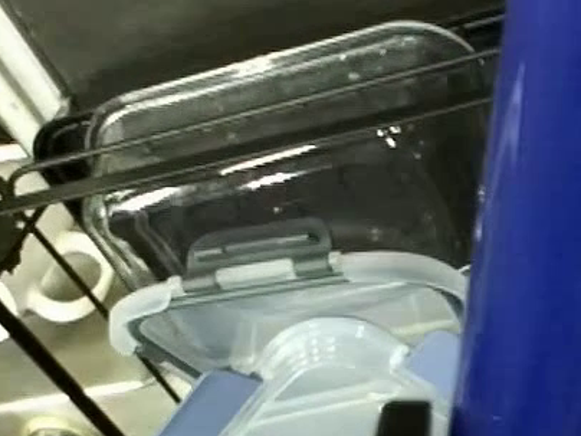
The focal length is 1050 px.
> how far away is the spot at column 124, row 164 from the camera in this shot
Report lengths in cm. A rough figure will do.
Maybe 50 centimeters.
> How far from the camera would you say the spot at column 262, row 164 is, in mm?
The depth is 440 millimeters.
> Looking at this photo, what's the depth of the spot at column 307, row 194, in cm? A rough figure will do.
Close to 43 centimeters.
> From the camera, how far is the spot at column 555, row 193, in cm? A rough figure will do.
It's 14 centimeters away.
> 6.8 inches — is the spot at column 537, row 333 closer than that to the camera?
yes
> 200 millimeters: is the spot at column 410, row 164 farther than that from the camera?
yes
